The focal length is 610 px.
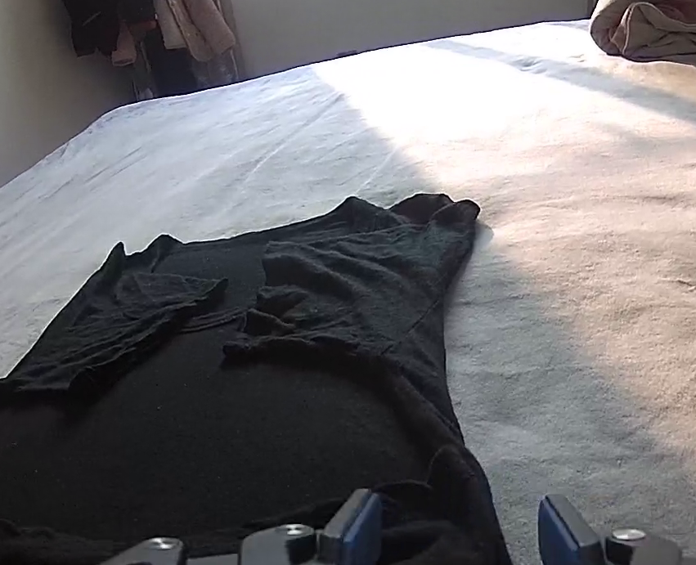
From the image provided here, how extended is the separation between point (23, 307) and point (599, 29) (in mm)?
878

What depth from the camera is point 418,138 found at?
2.053 ft

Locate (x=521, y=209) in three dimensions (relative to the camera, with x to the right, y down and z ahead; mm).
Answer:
(117, -52, 404)

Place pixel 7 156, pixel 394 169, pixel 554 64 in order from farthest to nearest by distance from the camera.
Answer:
pixel 7 156 → pixel 554 64 → pixel 394 169

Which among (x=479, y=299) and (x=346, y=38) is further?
(x=346, y=38)

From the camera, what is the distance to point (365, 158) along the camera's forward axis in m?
0.611

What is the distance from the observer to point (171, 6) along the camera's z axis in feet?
7.655

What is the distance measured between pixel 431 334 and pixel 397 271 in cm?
7.5

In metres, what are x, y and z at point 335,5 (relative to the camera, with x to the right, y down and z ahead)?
(-0.092, -1.186, 2.419)

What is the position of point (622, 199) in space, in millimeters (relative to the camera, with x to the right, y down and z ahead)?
(183, -60, 380)

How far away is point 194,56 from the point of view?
2466 millimetres

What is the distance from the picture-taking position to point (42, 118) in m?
2.204

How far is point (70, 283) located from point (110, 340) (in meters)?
0.198

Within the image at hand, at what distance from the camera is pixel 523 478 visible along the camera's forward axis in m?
0.204

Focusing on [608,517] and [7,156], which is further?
[7,156]

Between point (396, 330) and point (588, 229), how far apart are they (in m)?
0.147

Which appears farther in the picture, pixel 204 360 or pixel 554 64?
pixel 554 64

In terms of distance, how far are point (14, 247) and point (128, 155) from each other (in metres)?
0.377

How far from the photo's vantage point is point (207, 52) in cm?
249.4

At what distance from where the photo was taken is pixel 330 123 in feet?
2.622

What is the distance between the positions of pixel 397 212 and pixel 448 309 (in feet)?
0.480

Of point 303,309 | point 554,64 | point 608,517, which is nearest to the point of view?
point 608,517

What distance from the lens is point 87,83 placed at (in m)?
2.438
